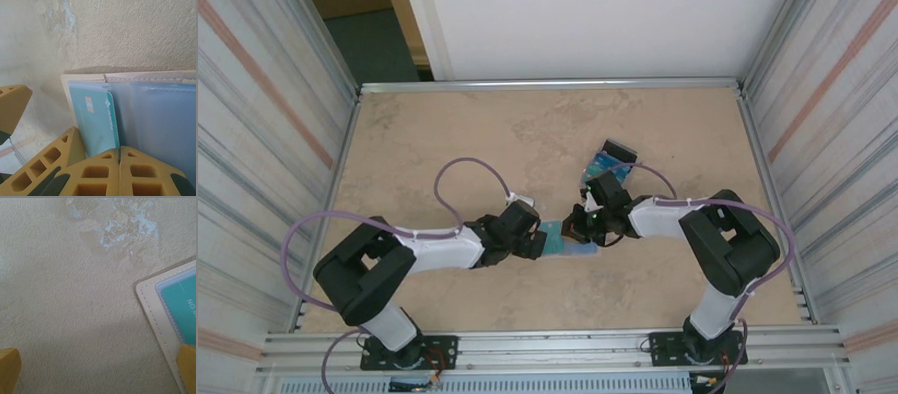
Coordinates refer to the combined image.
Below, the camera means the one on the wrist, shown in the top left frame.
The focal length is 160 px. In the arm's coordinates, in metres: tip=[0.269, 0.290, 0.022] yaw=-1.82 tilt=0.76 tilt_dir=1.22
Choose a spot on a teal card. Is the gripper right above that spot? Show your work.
Teal card: pixel (96, 122)
Where the gripper would land: (131, 146)
Offset right in the image ≈ -0.027 m
Offset up in the image ≈ 0.009 m
Image right, in the arm's axes = (cos(yaw), sin(yaw)) = (cos(-1.82), sin(-1.82)) = (-0.247, -0.969)
Image up, in the arm's axes = (-sin(yaw), cos(yaw)) = (0.969, -0.247)
Move = offset right × image right + offset up × image up = -0.027 × (-0.247, -0.969) + 0.009 × (0.969, -0.247) = (0.015, 0.024) m
New position = tip + move = (0.269, 0.290) + (0.015, 0.024) = (0.284, 0.314) m
Length of the move = √(0.015² + 0.024²) = 0.028 m
Lined up (within 0.02 m)? 0.028 ≥ 0.02, so no
